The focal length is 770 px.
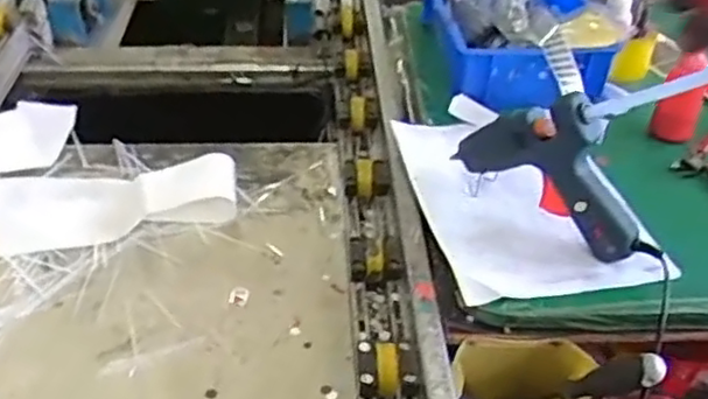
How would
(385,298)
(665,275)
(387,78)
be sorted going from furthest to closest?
(387,78)
(385,298)
(665,275)

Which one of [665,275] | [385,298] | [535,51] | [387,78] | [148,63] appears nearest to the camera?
[665,275]

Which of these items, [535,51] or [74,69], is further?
[74,69]

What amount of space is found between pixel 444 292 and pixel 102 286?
370mm

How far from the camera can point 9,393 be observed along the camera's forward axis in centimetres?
69.9

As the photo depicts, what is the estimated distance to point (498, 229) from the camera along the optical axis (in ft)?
2.495

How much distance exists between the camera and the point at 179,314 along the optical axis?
2.622 feet

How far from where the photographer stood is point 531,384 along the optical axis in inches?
28.81

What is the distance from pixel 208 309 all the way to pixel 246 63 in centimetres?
65.0

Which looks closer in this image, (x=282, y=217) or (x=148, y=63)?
(x=282, y=217)

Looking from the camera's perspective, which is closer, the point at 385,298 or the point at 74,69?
the point at 385,298

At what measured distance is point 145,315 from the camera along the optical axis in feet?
2.611

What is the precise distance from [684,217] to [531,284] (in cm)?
19.5

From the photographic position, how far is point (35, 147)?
1.028 m

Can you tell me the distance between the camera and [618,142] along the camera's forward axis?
909mm

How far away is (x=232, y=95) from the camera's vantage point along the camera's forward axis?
4.335 feet

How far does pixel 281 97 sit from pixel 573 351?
76.4 cm

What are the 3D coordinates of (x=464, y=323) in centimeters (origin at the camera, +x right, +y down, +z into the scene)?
(9.9, 11.1, 68.3)

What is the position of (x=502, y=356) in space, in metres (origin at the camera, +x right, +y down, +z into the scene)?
(0.136, 0.144, 0.702)

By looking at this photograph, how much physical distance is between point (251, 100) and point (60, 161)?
380 mm

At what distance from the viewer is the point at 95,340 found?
76.5cm

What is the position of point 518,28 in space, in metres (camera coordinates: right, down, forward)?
(0.215, -0.223, 1.009)

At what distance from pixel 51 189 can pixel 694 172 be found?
77.3 centimetres
